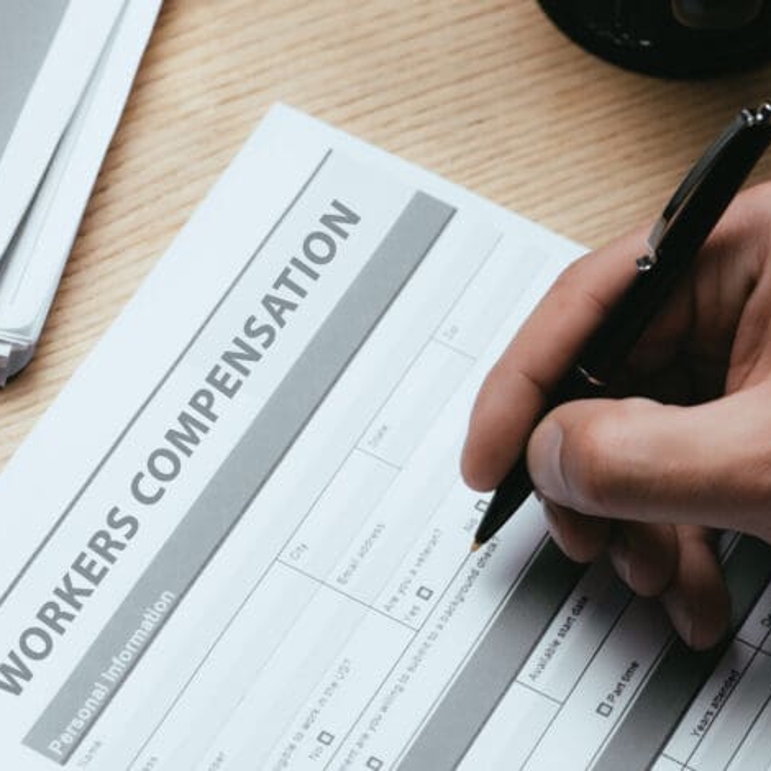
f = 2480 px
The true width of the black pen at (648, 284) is 1 centimetre.
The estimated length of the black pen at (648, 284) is 14 centimetres.
